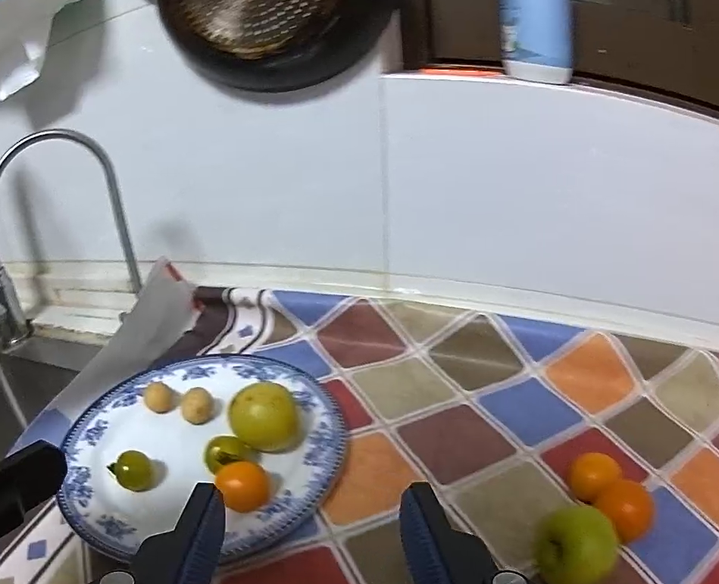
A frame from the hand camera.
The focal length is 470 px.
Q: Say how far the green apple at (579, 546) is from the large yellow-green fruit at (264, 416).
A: approx. 8.2 in
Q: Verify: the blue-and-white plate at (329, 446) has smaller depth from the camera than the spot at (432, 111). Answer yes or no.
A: yes
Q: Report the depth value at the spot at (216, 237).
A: approx. 19.0 in
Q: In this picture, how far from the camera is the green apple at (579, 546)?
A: approx. 7.6 in
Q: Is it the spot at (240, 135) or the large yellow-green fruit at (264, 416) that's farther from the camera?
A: the spot at (240, 135)
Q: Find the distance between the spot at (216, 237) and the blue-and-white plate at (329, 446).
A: approx. 10.8 in
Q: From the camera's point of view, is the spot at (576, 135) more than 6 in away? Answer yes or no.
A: yes
